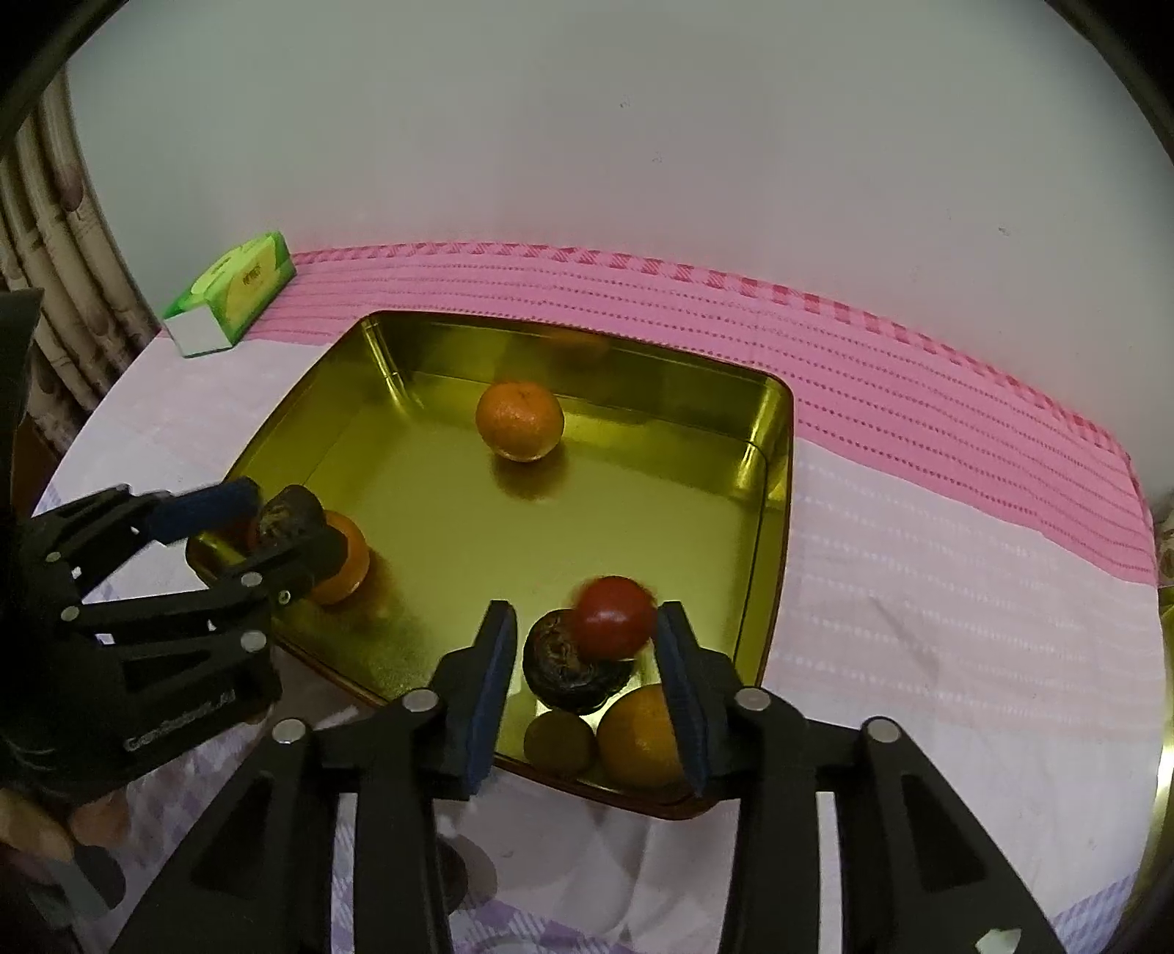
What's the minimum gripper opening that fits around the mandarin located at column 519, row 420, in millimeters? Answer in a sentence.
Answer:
Width-wise, the mandarin located at column 519, row 420 comes in at 42 millimeters.
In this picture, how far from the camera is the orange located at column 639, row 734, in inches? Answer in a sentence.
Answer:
The camera is separated from the orange located at column 639, row 734 by 4.8 inches.
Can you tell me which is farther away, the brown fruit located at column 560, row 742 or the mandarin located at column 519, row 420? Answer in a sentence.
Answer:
Of the brown fruit located at column 560, row 742 and the mandarin located at column 519, row 420, the one farther from the camera is the mandarin.
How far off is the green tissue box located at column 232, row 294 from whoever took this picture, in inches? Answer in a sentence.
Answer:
Looking through the camera, the green tissue box located at column 232, row 294 is about 11.8 inches away.
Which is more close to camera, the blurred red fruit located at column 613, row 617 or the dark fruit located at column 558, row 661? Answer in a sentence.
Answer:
Of the blurred red fruit located at column 613, row 617 and the dark fruit located at column 558, row 661, the camera is closer to the blurred red fruit.
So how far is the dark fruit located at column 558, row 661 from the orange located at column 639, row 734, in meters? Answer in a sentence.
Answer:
In the real scene, the dark fruit located at column 558, row 661 and the orange located at column 639, row 734 are separated by 0.037 meters, point to point.
